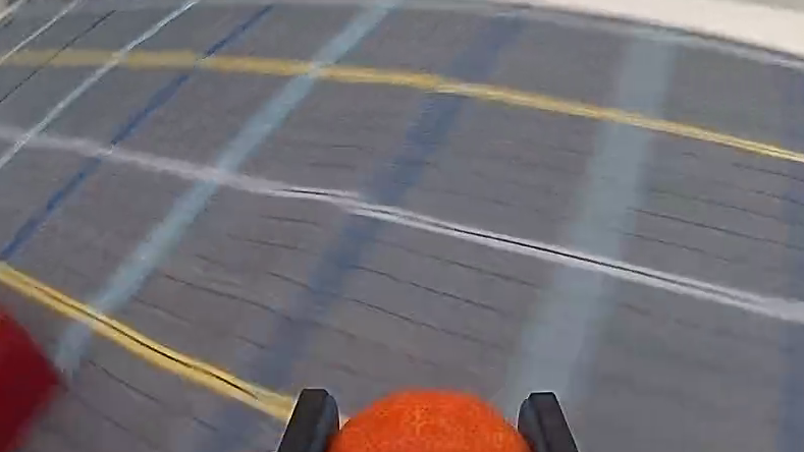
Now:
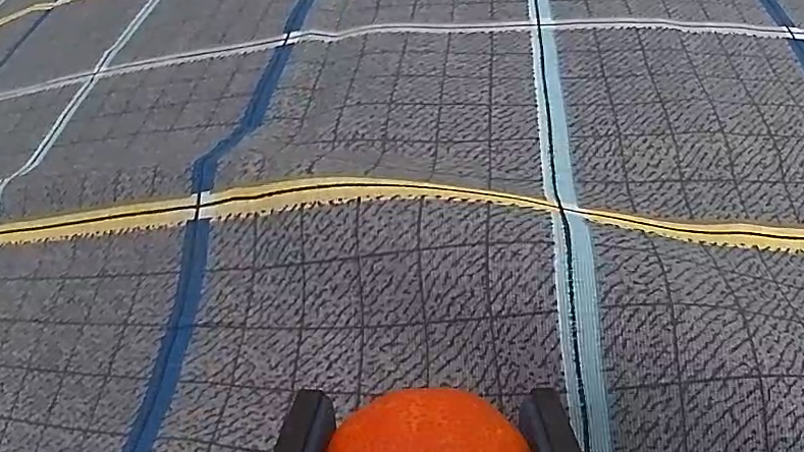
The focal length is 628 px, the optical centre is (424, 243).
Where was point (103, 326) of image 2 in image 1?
out of view
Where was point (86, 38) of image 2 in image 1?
[540, 178]
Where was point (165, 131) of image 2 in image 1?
[718, 403]
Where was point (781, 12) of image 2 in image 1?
out of view
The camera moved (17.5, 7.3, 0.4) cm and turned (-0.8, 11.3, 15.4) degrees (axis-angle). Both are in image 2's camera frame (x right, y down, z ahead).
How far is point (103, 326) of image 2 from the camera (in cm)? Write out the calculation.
In image 1: out of view, so can't triangulate
Depth ≈ 16.3 cm
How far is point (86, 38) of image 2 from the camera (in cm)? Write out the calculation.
In image 1: (540, 178)
Lens distortion: too large to triangulate
Depth ≈ 30.1 cm
